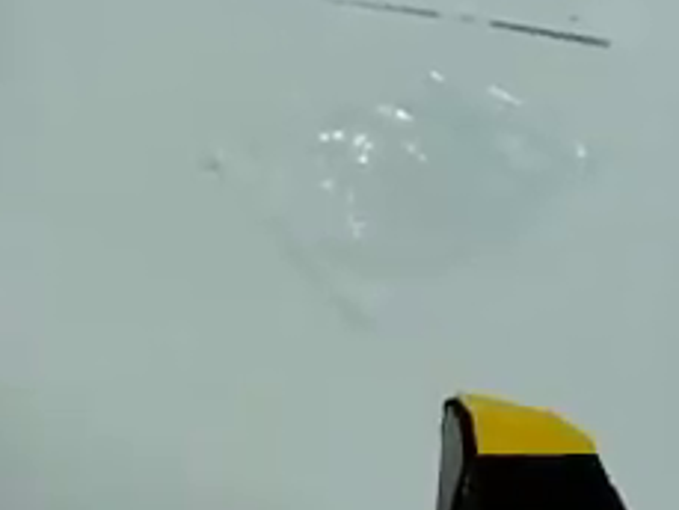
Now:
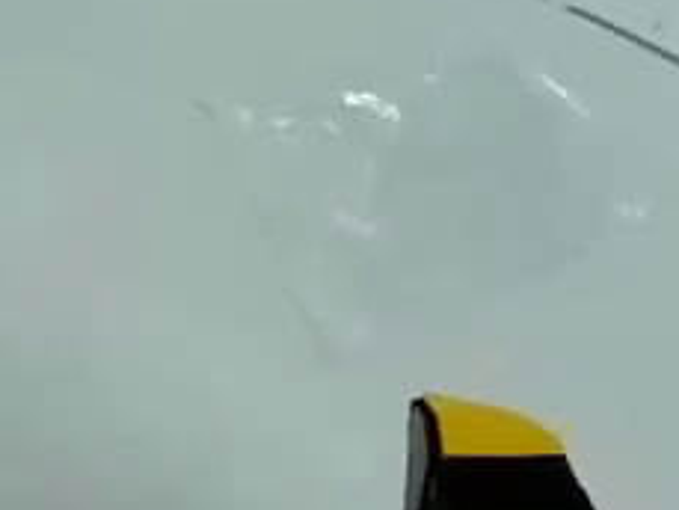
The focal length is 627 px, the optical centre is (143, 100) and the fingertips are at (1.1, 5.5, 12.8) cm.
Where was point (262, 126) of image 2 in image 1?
[257, 167]
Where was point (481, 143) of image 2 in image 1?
[442, 148]
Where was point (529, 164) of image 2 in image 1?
[485, 155]
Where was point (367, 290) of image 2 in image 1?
[376, 272]
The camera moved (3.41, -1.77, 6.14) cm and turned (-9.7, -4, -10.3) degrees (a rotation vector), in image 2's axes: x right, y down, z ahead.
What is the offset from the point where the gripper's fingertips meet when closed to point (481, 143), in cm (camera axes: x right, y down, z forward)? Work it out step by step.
Same point in image 1: (442, 148)
Lens distortion: too large to triangulate
Depth by eye ≈ 29.0 cm
Right of the camera ≈ 17.5 cm
Down from the camera ≈ 2.2 cm
Offset = (right, down, depth) - fingertips = (17.5, 2.2, 29.0) - (1.1, 5.5, 12.8) = (16.4, -3.3, 16.2) cm
Between the fingers? no
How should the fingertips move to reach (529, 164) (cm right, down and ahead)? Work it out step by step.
Same point in image 1: (485, 155)
Lens distortion: too large to triangulate
Depth by eye ≈ 27.6 cm
Right of the camera ≈ 19.8 cm
Down from the camera ≈ 3.3 cm
Offset = (right, down, depth) - fingertips = (19.8, 3.3, 27.6) - (1.1, 5.5, 12.8) = (18.7, -2.2, 14.8) cm
Between the fingers? no
